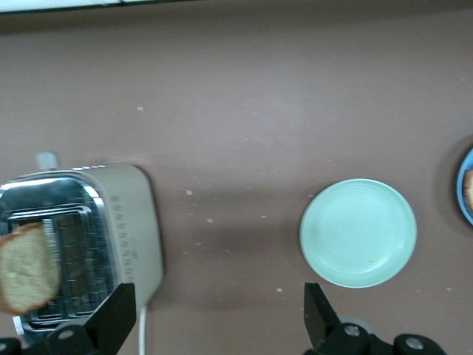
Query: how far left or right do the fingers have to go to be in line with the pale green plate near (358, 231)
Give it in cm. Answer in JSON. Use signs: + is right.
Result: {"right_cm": 22.7}
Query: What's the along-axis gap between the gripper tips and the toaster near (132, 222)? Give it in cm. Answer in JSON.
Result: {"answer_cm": 27.1}
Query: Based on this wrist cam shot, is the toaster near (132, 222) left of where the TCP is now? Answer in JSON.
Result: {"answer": true}
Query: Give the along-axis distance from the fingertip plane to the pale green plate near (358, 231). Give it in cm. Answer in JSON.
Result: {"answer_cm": 35.0}
